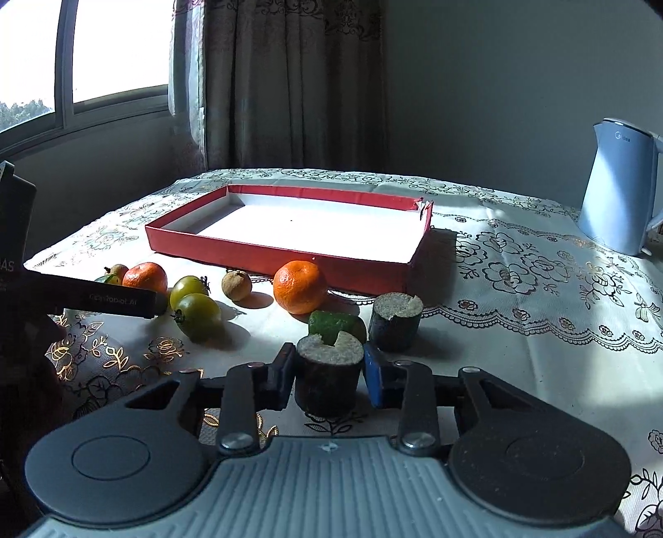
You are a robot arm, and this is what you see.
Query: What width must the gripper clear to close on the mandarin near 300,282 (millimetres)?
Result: 42 millimetres
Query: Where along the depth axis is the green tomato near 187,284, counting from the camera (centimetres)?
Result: 23.2 centimetres
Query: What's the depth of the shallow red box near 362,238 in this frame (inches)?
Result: 14.5 inches
